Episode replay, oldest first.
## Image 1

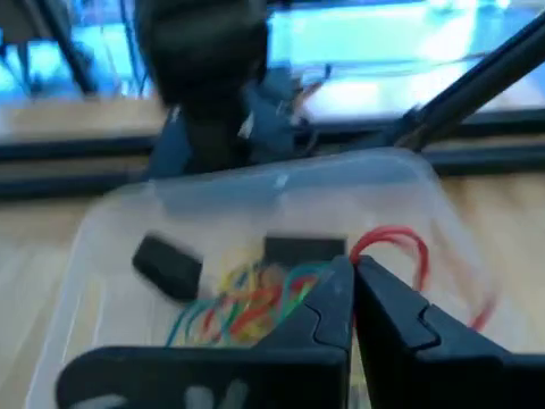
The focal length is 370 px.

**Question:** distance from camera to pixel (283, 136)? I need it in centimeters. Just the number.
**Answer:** 32.9

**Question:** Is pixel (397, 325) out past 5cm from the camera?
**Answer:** Yes.

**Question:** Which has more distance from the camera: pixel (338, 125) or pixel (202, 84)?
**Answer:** pixel (338, 125)

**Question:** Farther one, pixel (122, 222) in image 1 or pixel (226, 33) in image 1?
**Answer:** pixel (122, 222) in image 1

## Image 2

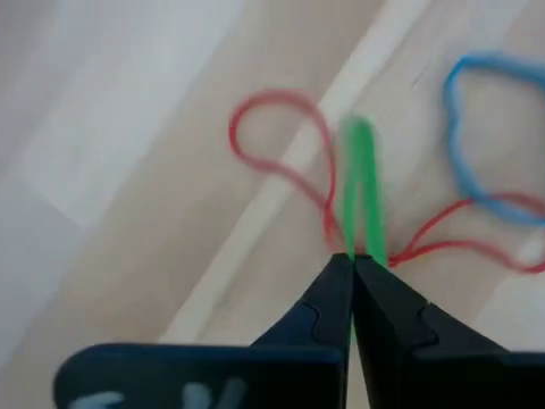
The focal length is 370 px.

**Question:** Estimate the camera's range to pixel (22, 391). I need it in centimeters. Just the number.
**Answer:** 15.6

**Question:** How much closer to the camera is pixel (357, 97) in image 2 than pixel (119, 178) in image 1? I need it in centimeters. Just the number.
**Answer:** 19.2

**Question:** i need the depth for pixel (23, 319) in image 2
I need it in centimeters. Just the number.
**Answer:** 15.7

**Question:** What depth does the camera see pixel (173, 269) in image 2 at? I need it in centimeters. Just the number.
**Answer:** 14.9

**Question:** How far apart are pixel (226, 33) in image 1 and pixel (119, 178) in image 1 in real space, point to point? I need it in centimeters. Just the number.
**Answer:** 17.0

